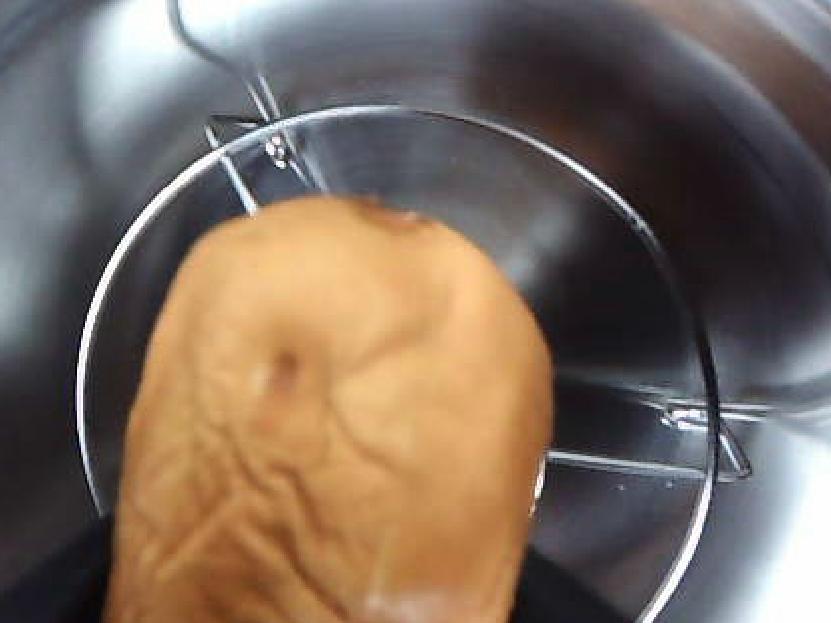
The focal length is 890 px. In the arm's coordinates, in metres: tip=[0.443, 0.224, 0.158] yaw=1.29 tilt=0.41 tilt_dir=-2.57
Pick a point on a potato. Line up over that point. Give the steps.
Potato: pixel (324, 508)
Spot straight below the gripper: (296, 543)
Error right in the picture ~ 0.014 m
Error up in the picture ~ 0.017 m
Picture right, in the arm's axes = (cos(yaw), sin(yaw)) = (cos(1.29), sin(1.29)) = (0.277, 0.961)
Picture up, in the arm's axes = (-sin(yaw), cos(yaw)) = (-0.961, 0.277)
Move = error right * picture right + error up * picture up = 0.014 * (0.277, 0.961) + 0.017 * (-0.961, 0.277) = (-0.012, 0.018) m
Goal = tip + move = (0.443, 0.224) + (-0.012, 0.018) = (0.431, 0.242) m
Distance to move = sqrt((-0.012)**2 + 0.018**2) = 0.022 m
Lined up before moving (within 0.02 m)? 0.022 >= 0.02, so no
